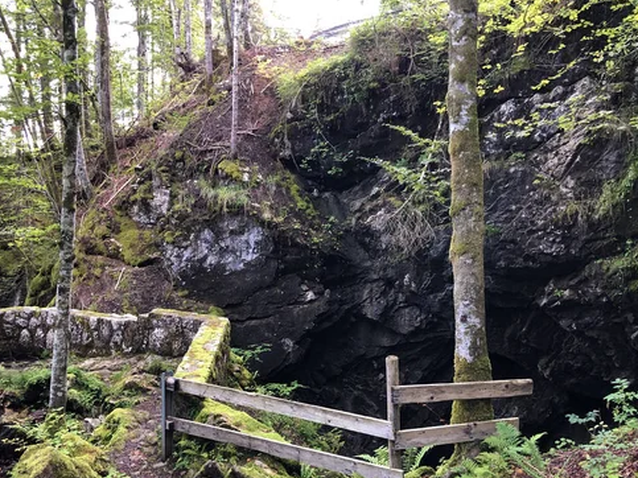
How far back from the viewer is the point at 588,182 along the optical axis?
9.71m

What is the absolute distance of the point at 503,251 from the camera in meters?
10.6

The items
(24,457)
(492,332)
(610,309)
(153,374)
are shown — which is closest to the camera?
(24,457)

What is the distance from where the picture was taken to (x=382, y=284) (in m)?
12.4

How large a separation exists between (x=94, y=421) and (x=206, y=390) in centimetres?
232

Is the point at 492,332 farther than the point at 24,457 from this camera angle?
Yes

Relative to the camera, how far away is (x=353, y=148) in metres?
12.8

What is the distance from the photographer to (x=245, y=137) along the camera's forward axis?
13607 mm

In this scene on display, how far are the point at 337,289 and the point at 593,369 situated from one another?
237 inches

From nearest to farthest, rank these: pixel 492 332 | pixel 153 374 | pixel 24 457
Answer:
1. pixel 24 457
2. pixel 153 374
3. pixel 492 332

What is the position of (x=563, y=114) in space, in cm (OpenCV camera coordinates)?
(492, -251, 1009)

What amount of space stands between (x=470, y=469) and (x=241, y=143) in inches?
431

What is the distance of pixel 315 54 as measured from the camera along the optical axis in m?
15.4

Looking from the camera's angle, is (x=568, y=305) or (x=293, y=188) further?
(x=293, y=188)

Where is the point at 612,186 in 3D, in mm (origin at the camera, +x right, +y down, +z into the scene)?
(5521, -978, 9404)

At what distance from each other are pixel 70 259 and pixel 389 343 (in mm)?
8627

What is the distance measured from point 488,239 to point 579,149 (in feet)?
8.07

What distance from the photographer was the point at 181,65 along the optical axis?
16510mm

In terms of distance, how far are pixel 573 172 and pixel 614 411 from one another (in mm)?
6037

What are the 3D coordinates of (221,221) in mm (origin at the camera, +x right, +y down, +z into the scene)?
(-2426, -439, 12034)

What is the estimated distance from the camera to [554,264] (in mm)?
10203

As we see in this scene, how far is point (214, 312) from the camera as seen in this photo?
11.3 m

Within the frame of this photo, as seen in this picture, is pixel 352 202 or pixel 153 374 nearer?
pixel 153 374
